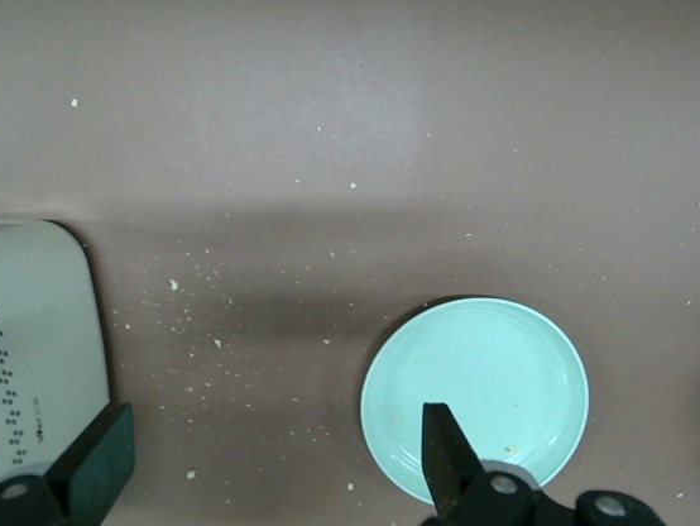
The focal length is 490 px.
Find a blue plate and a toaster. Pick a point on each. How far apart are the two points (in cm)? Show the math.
Blue plate: pixel (492, 358), depth ≈ 44.1 cm
Toaster: pixel (4, 364), depth ≈ 29.7 cm
Offset across the image ≈ 35.3 cm
Depth offset = 44.1 − 29.7 = 14.4 cm
Total distance = √(offset across the image² + depth offset²) = √(35.3² + 14.4²) = 38.1 cm
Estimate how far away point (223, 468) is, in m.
0.463
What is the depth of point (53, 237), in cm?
39.0
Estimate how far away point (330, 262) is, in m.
0.434
